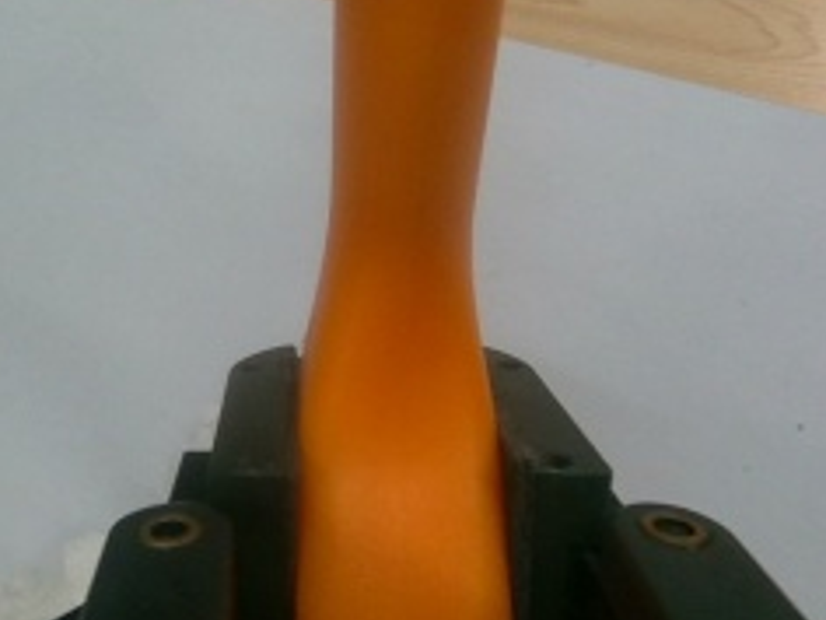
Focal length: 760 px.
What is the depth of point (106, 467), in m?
0.199
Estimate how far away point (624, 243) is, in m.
0.207
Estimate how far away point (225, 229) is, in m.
0.234
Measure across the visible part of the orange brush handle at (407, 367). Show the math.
Physical size ≈ 2.1 cm
Endpoints: (306, 367), (484, 367)
Size in the image = 484 - 306 = 178 px
